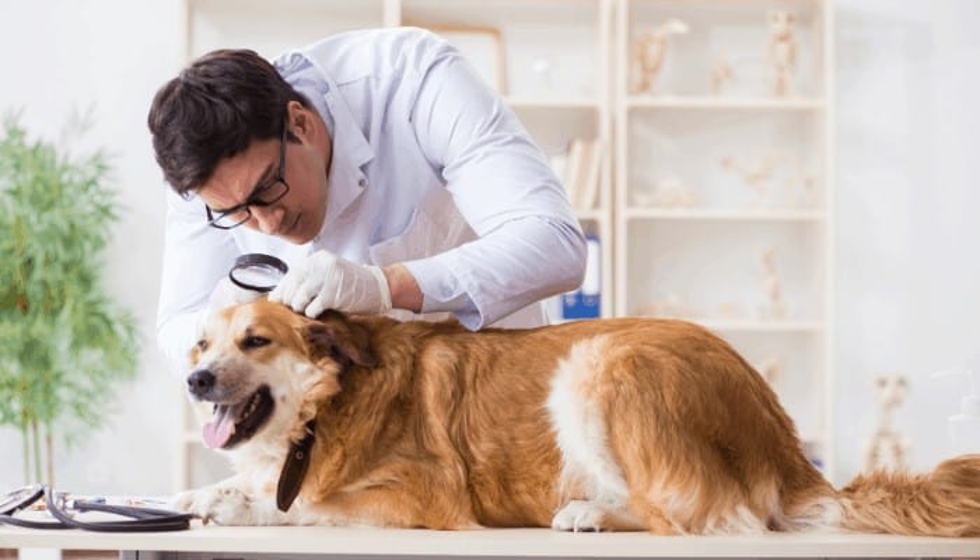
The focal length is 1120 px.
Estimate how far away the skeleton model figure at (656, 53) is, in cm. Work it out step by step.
Opposite edges: (679, 19), (633, 91)
True span ~ 35.0 cm
Span in pixels = sqrt((679 - 633)**2 + (91 - 19)**2) = 85 px
Depth = focal length * true span / span in pixels = 1120 * 35.0 / 85 = 461.2 cm
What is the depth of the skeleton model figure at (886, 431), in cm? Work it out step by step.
Opposite edges: (888, 373), (883, 468)
True span ~ 37.8 cm
Span in pixels = sqrt((888 - 883)**2 + (468 - 373)**2) = 95 px
Depth = focal length * true span / span in pixels = 1120 * 37.8 / 95 = 445.6 cm
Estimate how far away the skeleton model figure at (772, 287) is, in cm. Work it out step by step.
Opposite edges: (769, 247), (778, 318)
True span ~ 29.7 cm
Span in pixels = sqrt((778 - 769)**2 + (318 - 247)**2) = 72 px
Depth = focal length * true span / span in pixels = 1120 * 29.7 / 72 = 462.0 cm
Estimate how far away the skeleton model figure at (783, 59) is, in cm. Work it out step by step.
Opposite edges: (783, 10), (783, 97)
True span ~ 35.6 cm
Span in pixels = 97 - 10 = 87 px
Depth = focal length * true span / span in pixels = 1120 * 35.6 / 87 = 458.3 cm
